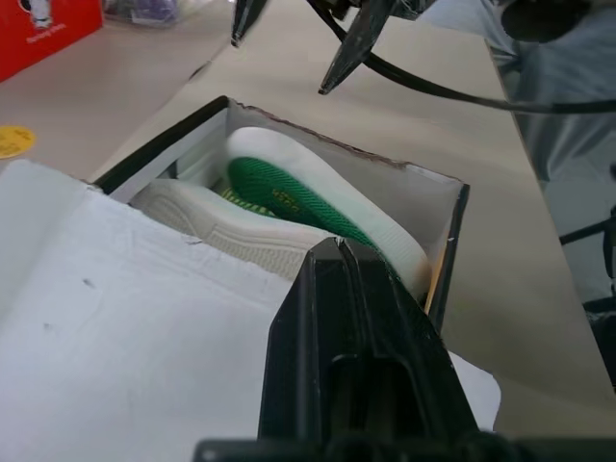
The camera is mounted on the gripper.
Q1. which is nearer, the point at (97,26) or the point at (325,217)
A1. The point at (325,217)

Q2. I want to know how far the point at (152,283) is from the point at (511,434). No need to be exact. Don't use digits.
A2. Eighteen centimetres

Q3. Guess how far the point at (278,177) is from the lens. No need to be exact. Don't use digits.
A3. Nineteen centimetres

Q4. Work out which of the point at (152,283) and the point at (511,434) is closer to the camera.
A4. The point at (152,283)

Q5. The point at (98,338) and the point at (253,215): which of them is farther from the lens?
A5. The point at (253,215)

